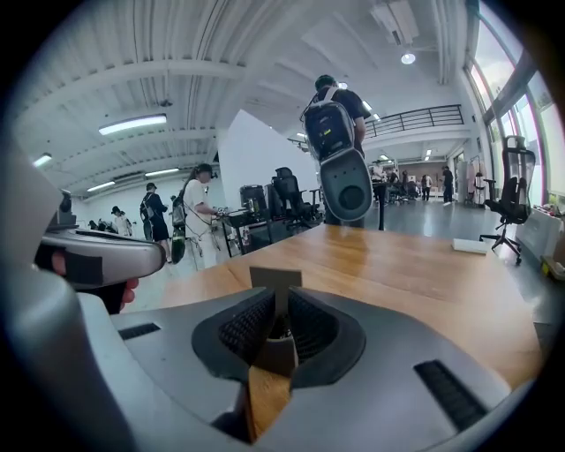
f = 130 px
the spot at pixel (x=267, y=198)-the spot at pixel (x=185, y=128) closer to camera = The spot at pixel (x=185, y=128).
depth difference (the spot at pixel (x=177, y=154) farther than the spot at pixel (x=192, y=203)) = 2.0 m.
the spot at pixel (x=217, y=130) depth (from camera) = 2.5 m.
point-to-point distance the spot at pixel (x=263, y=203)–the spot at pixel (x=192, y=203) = 2.1 m.
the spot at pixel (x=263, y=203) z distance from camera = 3.3 m.
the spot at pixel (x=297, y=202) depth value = 2.1 m.
